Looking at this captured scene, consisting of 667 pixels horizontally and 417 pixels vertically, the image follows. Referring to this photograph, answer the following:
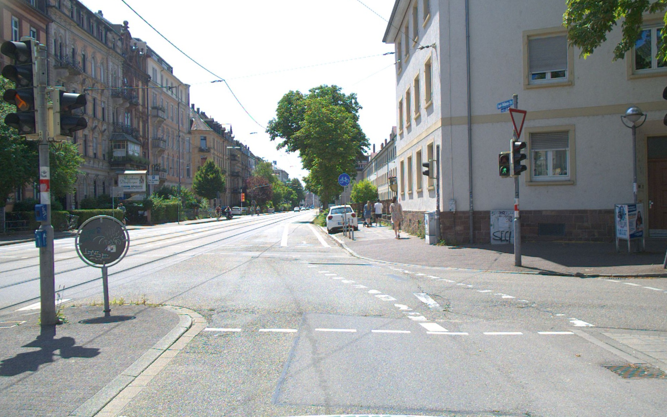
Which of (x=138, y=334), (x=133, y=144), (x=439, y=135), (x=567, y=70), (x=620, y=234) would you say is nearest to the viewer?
(x=138, y=334)

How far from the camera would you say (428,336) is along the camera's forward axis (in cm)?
680

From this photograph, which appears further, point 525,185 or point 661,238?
point 525,185

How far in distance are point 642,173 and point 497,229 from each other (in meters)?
4.60

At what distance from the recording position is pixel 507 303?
29.3ft

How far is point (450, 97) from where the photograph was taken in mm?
19212

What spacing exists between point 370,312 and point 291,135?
4694cm

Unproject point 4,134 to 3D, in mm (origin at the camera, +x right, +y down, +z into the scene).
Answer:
(-17378, -3739, 30273)

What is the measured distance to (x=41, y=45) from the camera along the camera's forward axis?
6980mm

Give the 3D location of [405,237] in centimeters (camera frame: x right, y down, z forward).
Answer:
(301, 114, 2373)

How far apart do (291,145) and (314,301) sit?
53536mm

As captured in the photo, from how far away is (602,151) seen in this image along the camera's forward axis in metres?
17.6

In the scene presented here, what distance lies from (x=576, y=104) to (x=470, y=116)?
10.8 ft

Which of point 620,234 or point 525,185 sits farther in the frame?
point 525,185

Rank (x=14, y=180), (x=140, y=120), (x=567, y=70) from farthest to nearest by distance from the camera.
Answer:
1. (x=140, y=120)
2. (x=14, y=180)
3. (x=567, y=70)

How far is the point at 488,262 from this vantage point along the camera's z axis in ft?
49.9

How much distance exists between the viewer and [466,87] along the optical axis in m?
19.0

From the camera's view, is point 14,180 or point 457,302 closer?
point 457,302

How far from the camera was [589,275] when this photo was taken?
12.8 m

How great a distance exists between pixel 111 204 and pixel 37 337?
48.4 m

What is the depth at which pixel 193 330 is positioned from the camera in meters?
6.95

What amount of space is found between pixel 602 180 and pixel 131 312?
1499cm

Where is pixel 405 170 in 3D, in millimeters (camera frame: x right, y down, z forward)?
(3588, -1810, 28272)
